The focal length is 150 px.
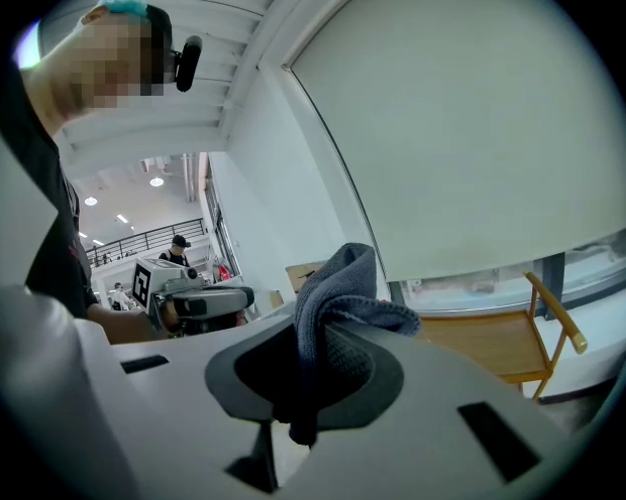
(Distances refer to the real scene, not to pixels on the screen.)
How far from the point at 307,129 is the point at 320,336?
100.8cm

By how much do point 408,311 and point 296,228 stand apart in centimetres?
96.1

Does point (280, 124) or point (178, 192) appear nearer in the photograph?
point (280, 124)

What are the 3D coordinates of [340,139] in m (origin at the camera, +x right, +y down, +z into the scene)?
(0.172, -0.678, 0.792)

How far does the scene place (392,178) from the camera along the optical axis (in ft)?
2.180

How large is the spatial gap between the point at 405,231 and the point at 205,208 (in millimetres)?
7084

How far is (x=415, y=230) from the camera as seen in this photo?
0.654 meters

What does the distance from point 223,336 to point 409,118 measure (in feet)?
3.031

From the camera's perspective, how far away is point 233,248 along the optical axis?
2638mm

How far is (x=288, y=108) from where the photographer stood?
71.3cm

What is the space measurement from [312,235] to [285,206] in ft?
1.066

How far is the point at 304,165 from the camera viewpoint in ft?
2.583

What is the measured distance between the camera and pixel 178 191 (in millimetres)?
5423

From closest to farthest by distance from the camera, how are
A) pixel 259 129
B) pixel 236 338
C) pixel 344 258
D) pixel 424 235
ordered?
pixel 236 338 < pixel 344 258 < pixel 424 235 < pixel 259 129

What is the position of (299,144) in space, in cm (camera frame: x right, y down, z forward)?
(-7.8, -60.2, 75.3)

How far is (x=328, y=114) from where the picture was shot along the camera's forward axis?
0.778m

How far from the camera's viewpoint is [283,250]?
1.245 m

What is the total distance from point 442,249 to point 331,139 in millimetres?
893

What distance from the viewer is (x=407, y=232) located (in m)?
0.690

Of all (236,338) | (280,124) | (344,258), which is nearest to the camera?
(236,338)

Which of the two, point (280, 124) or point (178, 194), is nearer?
point (280, 124)

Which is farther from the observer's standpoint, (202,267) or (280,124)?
(202,267)

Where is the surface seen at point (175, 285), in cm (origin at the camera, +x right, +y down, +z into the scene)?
(-20.7, 5.6, 18.0)
